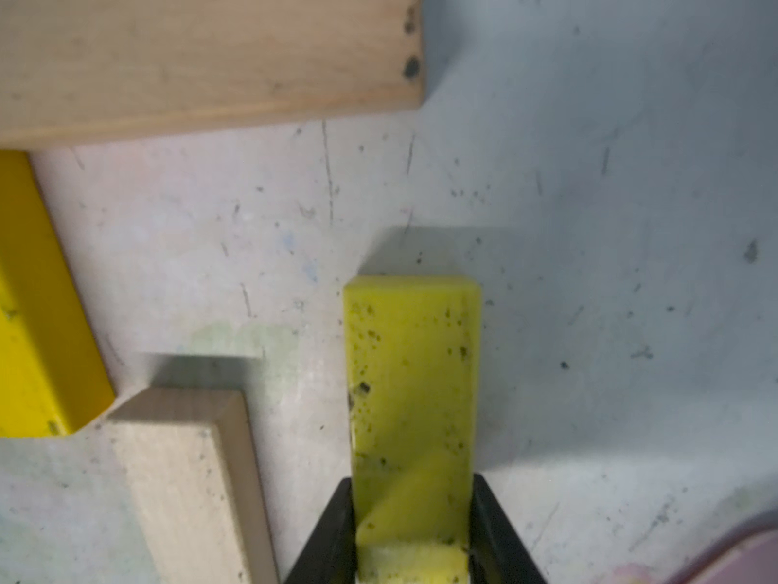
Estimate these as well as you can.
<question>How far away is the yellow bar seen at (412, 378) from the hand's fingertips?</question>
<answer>1.7 inches</answer>
